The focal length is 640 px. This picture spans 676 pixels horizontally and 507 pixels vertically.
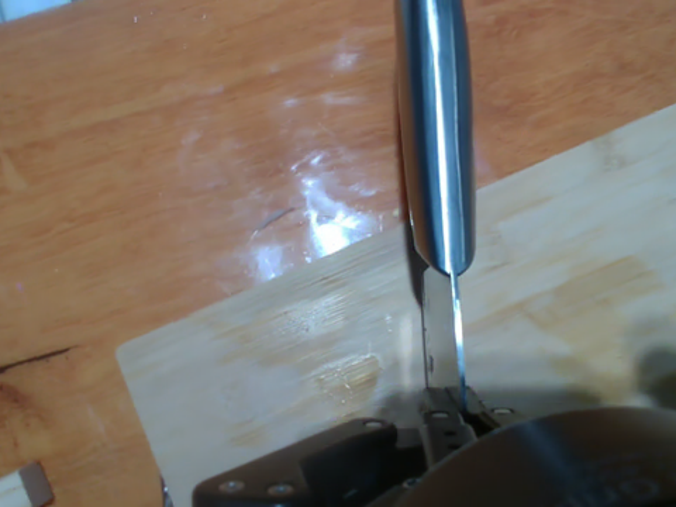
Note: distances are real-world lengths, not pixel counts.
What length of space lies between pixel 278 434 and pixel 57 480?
11.1 centimetres

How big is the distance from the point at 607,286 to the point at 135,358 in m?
0.214

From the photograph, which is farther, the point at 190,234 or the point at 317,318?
the point at 190,234

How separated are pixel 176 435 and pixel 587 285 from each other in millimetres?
195

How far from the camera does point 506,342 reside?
0.931ft

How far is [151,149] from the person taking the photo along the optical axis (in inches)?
12.36

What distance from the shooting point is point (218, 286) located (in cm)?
30.7

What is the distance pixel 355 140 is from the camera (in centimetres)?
31.0

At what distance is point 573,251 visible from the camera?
285mm

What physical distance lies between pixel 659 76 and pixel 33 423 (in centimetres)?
34.2

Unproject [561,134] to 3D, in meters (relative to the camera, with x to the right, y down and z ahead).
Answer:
(0.107, -0.057, 0.306)

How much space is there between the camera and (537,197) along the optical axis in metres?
0.288

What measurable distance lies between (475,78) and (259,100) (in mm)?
106

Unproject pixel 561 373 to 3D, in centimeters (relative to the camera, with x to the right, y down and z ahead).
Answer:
(9.9, 5.3, 28.2)

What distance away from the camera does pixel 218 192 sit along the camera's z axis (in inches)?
12.24

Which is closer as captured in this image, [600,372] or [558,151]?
[600,372]

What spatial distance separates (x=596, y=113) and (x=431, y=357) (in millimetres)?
143

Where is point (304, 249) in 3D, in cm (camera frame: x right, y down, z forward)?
(-1.6, -0.2, 30.7)

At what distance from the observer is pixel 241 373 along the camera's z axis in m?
0.287

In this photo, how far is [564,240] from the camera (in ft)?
0.938
